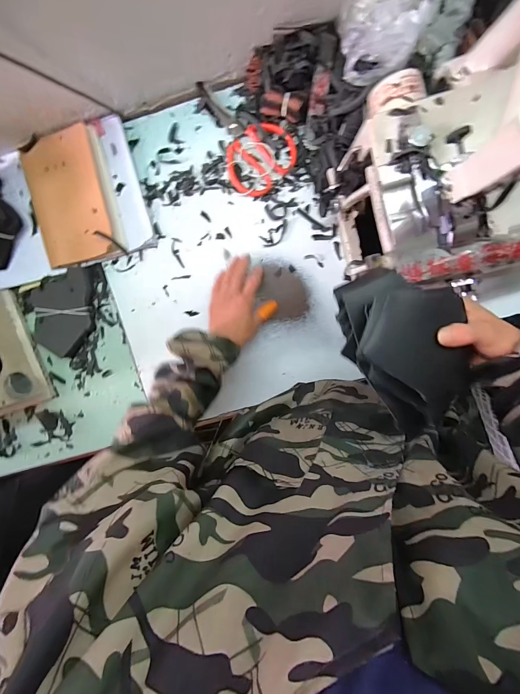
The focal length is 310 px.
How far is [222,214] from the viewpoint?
1.736 feet

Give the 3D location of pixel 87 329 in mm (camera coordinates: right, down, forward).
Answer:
(-304, -30, 541)

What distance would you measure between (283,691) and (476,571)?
12.9cm

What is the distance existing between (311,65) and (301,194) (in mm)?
173

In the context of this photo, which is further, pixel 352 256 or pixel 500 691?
pixel 352 256

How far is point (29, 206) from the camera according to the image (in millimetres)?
532

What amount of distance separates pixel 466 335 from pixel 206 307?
0.392m

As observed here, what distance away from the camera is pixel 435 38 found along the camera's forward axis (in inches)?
16.01

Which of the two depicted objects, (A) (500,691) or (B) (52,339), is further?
(B) (52,339)

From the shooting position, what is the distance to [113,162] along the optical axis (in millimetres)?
514

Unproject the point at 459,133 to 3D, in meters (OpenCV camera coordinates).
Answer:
(0.205, -0.219, 0.316)

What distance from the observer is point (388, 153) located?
1.223ft

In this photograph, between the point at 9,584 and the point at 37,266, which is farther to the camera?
the point at 37,266

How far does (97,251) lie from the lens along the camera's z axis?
0.520 m

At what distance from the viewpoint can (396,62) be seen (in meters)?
0.399

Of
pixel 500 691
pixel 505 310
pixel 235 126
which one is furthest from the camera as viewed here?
pixel 505 310

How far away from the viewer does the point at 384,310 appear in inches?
12.00

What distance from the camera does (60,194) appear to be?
0.511 m

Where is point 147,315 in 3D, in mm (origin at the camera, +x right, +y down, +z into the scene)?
(-202, -57, 550)

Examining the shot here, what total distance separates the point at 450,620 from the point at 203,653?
13.9cm

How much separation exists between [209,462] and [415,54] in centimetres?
63.4

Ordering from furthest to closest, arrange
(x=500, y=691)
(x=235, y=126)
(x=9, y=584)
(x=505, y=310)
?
(x=505, y=310)
(x=235, y=126)
(x=9, y=584)
(x=500, y=691)

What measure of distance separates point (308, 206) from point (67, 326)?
1.523ft
